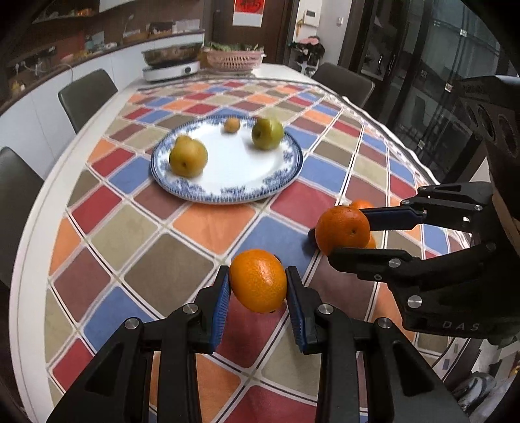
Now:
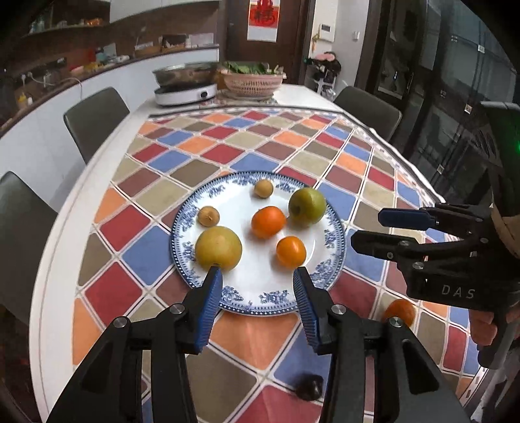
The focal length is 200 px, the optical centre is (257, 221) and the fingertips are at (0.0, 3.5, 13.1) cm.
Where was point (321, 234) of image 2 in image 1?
[280, 153]
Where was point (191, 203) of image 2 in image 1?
[170, 137]
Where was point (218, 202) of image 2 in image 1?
[193, 135]
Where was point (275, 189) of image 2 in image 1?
[242, 126]
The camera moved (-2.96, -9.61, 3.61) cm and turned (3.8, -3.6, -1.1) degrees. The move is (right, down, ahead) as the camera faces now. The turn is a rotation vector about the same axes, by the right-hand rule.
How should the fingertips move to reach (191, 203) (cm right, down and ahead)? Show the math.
In image 1: (170, 137)
Lens distortion: too large to triangulate
Depth by eye ~ 26.5 cm
Right of the camera ~ -9.1 cm
Down from the camera ~ -2.5 cm
From the fingertips = (right, down, depth) - fingertips = (-9.1, -2.5, 26.5) - (0.0, 3.5, 13.1) = (-9.1, -6.0, 13.4) cm
Between the fingers? no
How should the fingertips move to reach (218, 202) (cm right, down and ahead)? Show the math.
In image 1: (193, 135)
Lens distortion: too large to triangulate
Depth by eye ~ 27.8 cm
Right of the camera ~ -5.6 cm
Down from the camera ~ -2.7 cm
From the fingertips = (right, down, depth) - fingertips = (-5.6, -2.7, 27.8) - (0.0, 3.5, 13.1) = (-5.6, -6.2, 14.7) cm
Between the fingers? no
